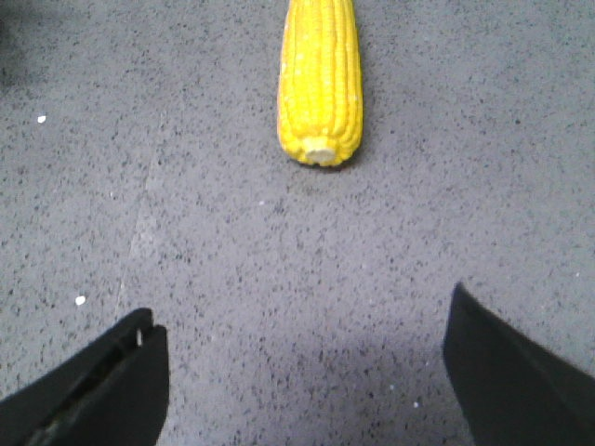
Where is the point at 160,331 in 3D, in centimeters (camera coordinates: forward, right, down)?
(11.1, -3.2, 2.9)

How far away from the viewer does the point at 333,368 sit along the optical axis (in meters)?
0.24

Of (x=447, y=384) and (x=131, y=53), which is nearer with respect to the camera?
(x=447, y=384)

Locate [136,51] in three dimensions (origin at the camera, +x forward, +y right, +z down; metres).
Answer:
(0.341, -0.117, -0.119)

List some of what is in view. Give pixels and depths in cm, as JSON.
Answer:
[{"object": "bright yellow corn cob", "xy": [321, 80], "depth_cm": 26.7}]

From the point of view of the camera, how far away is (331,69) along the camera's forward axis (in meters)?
0.27

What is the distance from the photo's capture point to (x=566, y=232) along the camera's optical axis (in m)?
0.27

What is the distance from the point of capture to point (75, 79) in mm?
328

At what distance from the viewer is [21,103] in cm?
31.7

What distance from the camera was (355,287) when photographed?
25.5cm

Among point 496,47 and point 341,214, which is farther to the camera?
point 496,47

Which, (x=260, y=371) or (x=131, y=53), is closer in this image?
(x=260, y=371)

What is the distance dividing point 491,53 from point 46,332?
343 millimetres

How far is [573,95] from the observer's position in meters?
0.32

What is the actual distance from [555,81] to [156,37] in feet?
0.96

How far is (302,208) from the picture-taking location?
279mm

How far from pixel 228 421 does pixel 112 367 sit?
6.10 inches

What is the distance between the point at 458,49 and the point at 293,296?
225 mm
